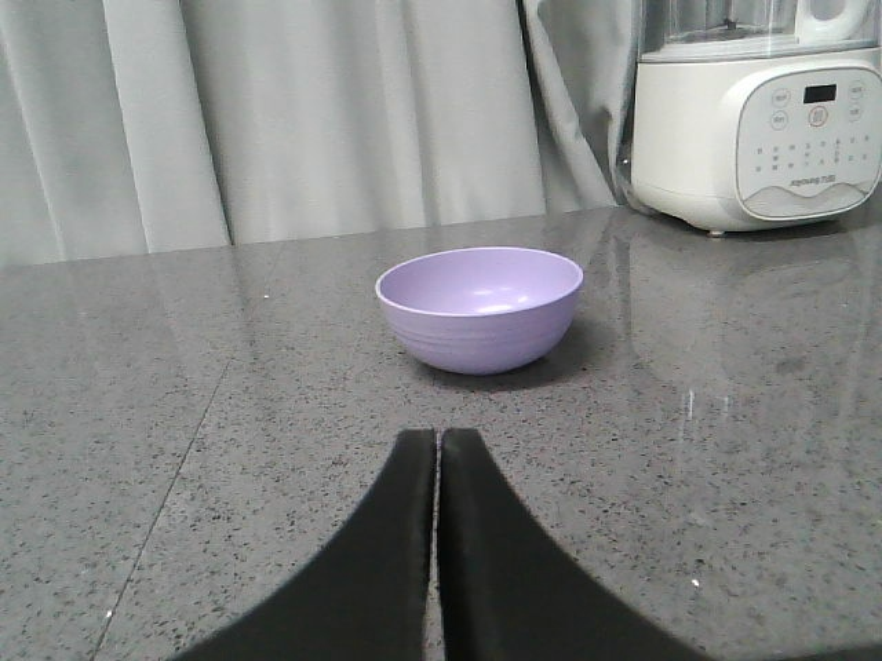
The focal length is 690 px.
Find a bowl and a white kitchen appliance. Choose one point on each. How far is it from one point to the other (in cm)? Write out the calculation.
Bowl: at (510, 320), depth: about 39.1 cm
White kitchen appliance: at (758, 97), depth: about 60.8 cm
Offset in the image plane: about 30.5 cm
Depth offset = 60.8 - 39.1 = 21.7 cm
Total distance = sqrt(offset in the image plane^2 + depth offset^2) = sqrt(30.5^2 + 21.7^2) = 37.4 cm
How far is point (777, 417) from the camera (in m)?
0.374
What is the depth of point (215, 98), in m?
0.781
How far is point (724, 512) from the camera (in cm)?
30.6
